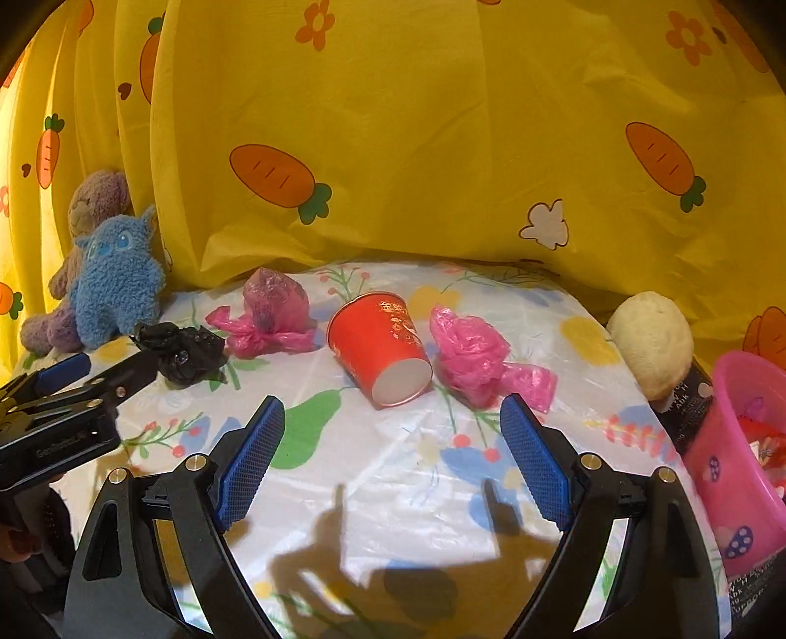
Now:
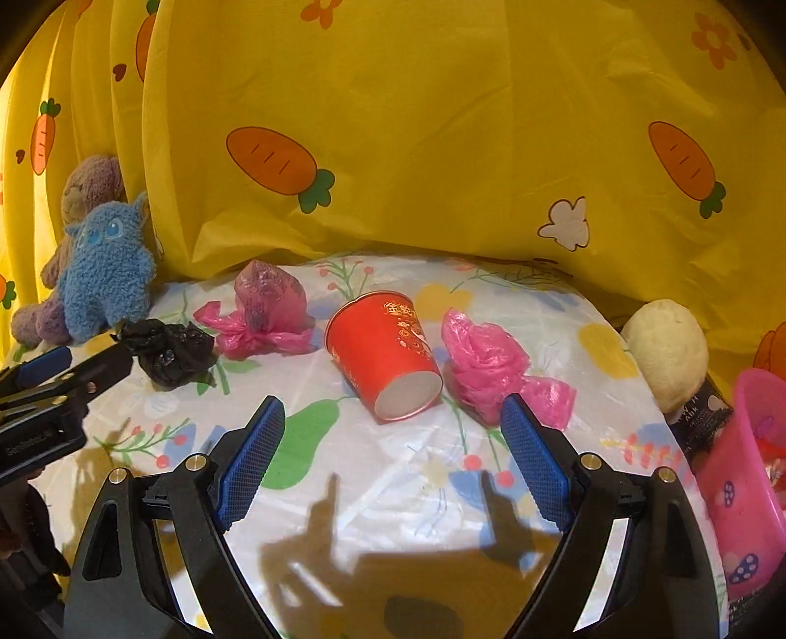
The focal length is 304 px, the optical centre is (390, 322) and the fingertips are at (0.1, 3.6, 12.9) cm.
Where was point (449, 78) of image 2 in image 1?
[431, 97]
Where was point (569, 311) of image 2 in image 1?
[552, 306]
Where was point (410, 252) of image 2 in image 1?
[403, 258]
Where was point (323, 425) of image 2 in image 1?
[326, 413]
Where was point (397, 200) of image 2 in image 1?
[389, 210]
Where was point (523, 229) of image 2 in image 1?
[505, 232]
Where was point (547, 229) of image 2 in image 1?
[527, 231]
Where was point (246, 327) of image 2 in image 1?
[255, 328]
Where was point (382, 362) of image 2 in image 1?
[378, 354]
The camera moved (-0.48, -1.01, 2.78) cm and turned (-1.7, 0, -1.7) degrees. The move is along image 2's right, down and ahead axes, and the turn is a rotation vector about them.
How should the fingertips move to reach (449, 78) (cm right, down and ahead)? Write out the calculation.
In image 1: (431, 97)
Lens distortion: too large to triangulate
Depth by eye ≈ 19.2 cm
Right of the camera ≈ 5.0 cm
Down from the camera ≈ -20.6 cm
From the fingertips = (right, down, depth) − fingertips = (5.0, -20.6, 19.2) − (0.1, 3.6, 12.9) = (4.9, -24.2, 6.3) cm
If I closed now, would that point be between the fingertips? no
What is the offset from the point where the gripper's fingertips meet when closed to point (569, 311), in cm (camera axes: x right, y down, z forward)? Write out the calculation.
In image 1: (552, 306)
Lens distortion: too large to triangulate
Depth by eye ≈ 28.1 cm
Right of the camera ≈ 18.8 cm
Down from the camera ≈ -1.1 cm
From the fingertips = (right, down, depth) − fingertips = (18.8, -1.1, 28.1) − (0.1, 3.6, 12.9) = (18.7, -4.7, 15.2) cm
If I closed now, would that point be between the fingertips? no
